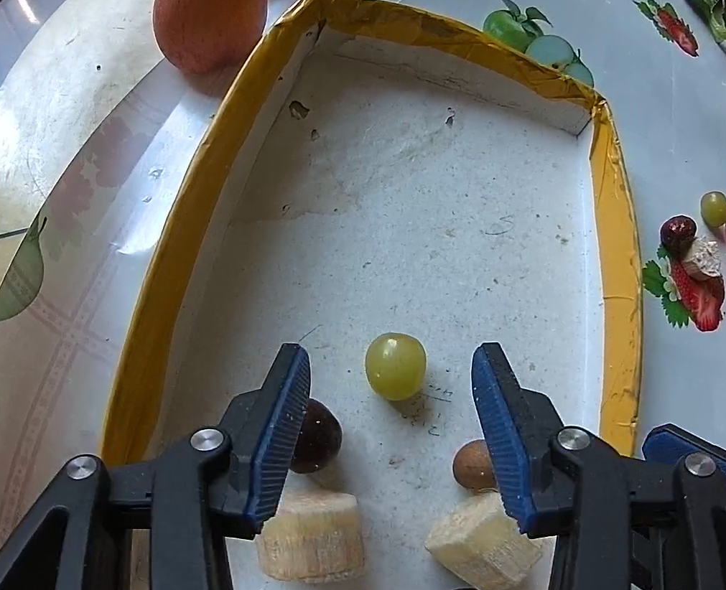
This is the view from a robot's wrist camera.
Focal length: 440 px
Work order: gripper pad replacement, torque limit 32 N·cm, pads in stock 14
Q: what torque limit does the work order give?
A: The work order gives a torque limit of 32 N·cm.
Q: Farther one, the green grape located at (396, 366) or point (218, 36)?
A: point (218, 36)
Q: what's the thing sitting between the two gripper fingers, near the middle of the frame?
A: It's a round, yellow-green fruit that looks like a grape.
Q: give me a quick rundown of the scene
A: A gripper with two dark, blue-padded fingers is over a shallow white tray edged in yellow tape. Inside are a green grape-like fruit, a dark round item, a smaller brown round item and two pale, chunky pieces. The tray sits on a light tablecloth printed with fruit, with a reddish-orange round fruit outside it at the top left.
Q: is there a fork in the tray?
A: No, there's no fork visible in the tray.
